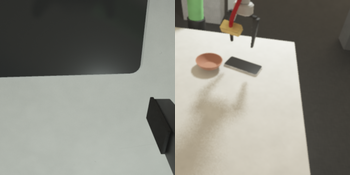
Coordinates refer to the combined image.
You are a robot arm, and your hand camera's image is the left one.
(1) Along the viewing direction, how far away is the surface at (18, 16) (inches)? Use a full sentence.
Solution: Measured from the camera, the surface at (18, 16) is 6.2 in away.
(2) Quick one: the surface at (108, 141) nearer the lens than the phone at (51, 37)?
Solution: no
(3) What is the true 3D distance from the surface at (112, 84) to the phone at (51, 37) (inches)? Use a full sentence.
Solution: The estimated distance from the phone at (51, 37) to the surface at (112, 84) is 2.7 in.
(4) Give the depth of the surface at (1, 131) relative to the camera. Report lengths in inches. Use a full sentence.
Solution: The surface at (1, 131) sits 8.8 in from the camera.
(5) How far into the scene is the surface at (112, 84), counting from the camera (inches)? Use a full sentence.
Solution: Along the camera's viewing axis, the surface at (112, 84) is 7.8 in out.
